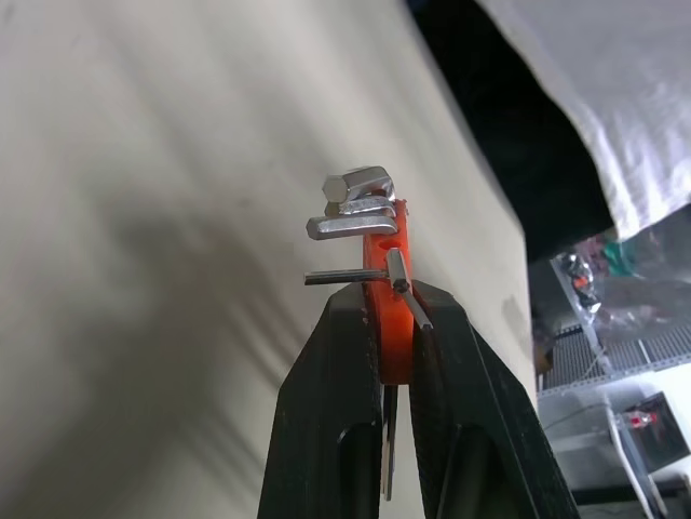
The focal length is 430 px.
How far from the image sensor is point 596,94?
47.6 centimetres

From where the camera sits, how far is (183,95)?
0.12 m

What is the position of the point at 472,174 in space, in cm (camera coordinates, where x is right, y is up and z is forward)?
(13.8, 9.5, 46.1)

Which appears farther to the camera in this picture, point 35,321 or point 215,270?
point 215,270

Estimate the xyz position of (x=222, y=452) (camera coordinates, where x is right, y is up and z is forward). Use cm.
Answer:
(-2.6, -4.1, 9.1)

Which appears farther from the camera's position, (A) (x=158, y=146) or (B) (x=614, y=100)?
(B) (x=614, y=100)

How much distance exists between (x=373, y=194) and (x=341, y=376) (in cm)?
4.9

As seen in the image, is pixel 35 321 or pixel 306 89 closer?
pixel 35 321

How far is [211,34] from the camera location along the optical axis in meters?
0.15

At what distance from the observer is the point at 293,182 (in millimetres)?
157

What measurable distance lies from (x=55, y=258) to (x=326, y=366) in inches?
2.19

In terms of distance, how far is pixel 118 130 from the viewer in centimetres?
10.1

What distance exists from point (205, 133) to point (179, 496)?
96 mm

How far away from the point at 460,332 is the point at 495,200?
18.66 inches

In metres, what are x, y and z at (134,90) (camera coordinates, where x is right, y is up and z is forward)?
(-0.056, 0.045, 0.111)

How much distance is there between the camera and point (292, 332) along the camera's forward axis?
12.4 centimetres

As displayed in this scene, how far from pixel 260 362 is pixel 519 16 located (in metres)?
0.54

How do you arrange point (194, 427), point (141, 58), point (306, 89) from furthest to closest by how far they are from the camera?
point (306, 89)
point (141, 58)
point (194, 427)

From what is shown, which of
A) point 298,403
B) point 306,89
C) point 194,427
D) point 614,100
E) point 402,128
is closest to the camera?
point 298,403

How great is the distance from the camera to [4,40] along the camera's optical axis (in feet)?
0.29

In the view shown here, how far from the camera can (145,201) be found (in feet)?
0.33

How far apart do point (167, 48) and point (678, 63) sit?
1.852 ft

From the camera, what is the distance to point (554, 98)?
470 millimetres
